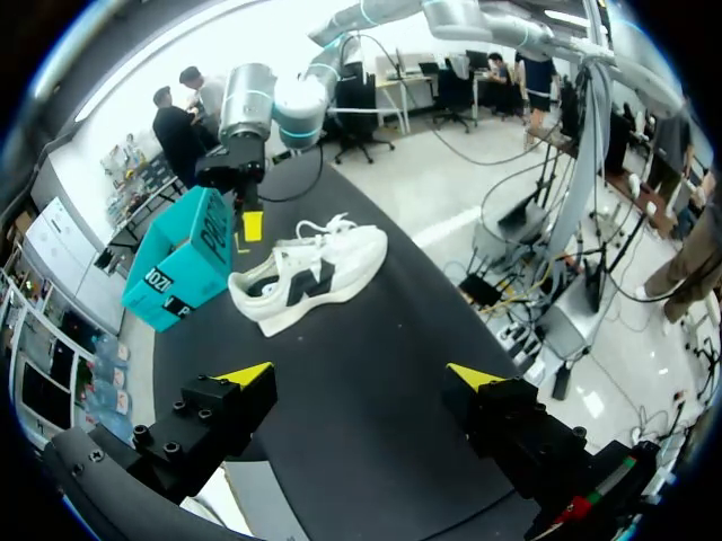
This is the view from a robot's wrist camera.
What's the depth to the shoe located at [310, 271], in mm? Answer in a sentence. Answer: The camera is separated from the shoe located at [310, 271] by 367 millimetres.
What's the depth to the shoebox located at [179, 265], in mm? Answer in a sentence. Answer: The camera is separated from the shoebox located at [179, 265] by 391 millimetres.
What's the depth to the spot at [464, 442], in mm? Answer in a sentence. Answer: The camera is separated from the spot at [464, 442] by 234 millimetres.
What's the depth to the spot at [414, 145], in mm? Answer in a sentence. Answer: The camera is separated from the spot at [414, 145] by 2434 millimetres.
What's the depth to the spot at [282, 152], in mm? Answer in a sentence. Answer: The camera is separated from the spot at [282, 152] by 2864 millimetres.
